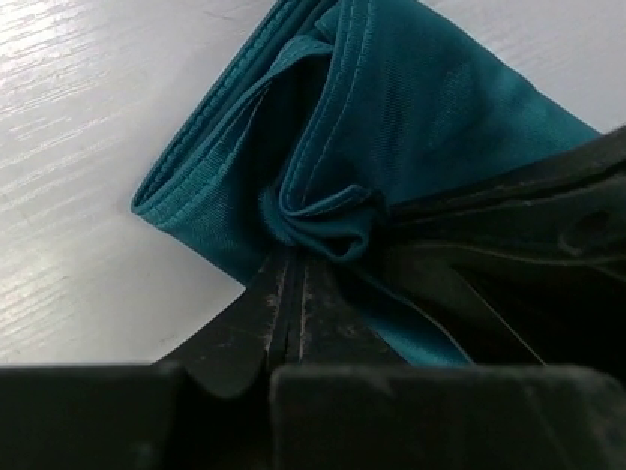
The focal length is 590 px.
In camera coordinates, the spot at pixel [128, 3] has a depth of 5 inches.
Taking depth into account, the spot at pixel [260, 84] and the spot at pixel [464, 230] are 2 inches apart.
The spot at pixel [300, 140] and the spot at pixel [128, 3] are 2 inches apart.
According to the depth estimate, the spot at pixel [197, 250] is 6 inches from the camera.
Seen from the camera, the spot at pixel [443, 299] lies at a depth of 5 inches.
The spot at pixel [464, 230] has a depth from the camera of 5 inches.
